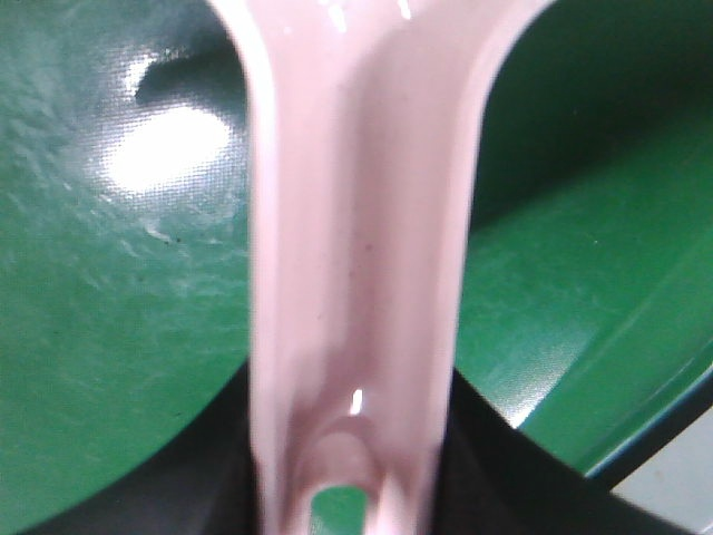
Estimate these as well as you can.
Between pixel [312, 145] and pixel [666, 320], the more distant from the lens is pixel [666, 320].
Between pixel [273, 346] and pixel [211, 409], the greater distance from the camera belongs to pixel [273, 346].
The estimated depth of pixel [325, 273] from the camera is 11 cm.
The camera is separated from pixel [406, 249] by 11 cm.
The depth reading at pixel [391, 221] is 11 cm.
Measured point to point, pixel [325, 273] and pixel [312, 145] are 3 cm apart.
